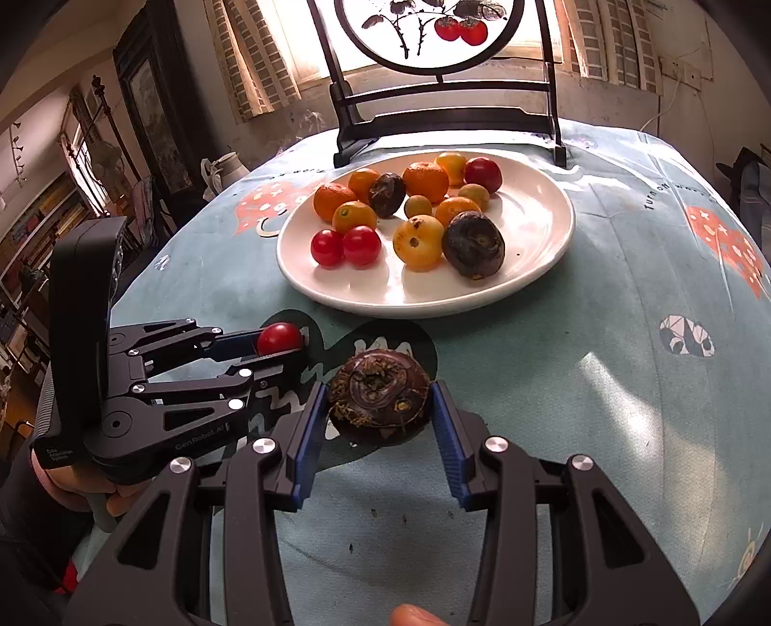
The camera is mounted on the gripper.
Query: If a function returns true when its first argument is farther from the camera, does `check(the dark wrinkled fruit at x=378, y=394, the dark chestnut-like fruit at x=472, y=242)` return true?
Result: no
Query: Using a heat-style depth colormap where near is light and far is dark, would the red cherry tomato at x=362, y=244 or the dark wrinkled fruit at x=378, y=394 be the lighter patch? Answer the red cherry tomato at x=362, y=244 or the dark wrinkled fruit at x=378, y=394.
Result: the dark wrinkled fruit
